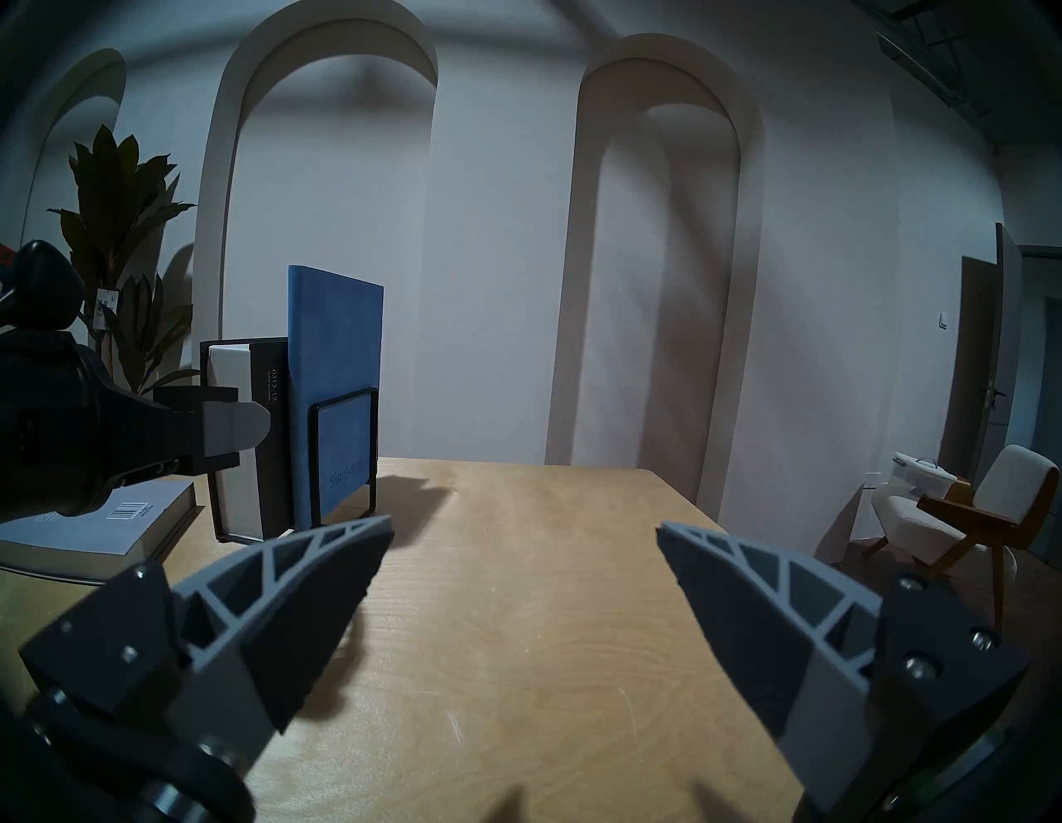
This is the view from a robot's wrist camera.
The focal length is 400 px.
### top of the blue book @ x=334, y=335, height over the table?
Roughly 237 mm

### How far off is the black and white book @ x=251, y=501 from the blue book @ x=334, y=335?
Roughly 147 mm

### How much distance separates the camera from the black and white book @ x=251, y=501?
Roughly 276 mm

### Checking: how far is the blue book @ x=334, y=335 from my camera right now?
Roughly 334 mm

